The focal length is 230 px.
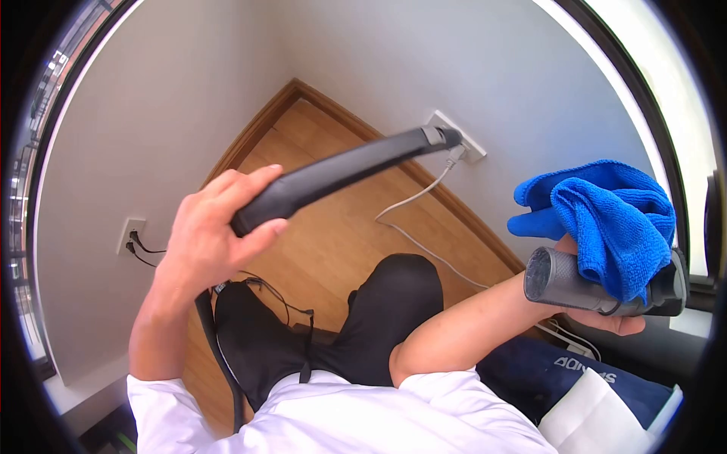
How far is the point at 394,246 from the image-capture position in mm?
728

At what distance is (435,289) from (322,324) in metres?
0.456

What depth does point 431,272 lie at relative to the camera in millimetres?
384

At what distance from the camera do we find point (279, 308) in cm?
68.7

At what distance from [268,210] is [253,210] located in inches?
0.58

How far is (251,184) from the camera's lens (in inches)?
7.32

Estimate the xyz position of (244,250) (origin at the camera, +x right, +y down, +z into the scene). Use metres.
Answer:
(-0.111, 0.019, 0.192)

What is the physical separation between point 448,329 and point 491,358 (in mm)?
445

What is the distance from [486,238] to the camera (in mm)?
669

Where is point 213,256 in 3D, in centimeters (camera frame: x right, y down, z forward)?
(-12.9, 2.3, 16.6)

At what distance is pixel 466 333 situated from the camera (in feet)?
0.729

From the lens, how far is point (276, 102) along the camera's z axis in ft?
2.080

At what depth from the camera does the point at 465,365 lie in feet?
0.765

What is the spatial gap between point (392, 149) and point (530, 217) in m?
0.184

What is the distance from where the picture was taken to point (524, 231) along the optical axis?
25.2 cm

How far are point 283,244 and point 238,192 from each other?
0.546 m

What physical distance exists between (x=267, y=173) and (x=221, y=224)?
64 mm

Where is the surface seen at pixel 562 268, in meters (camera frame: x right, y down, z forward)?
(0.124, 0.025, 0.107)
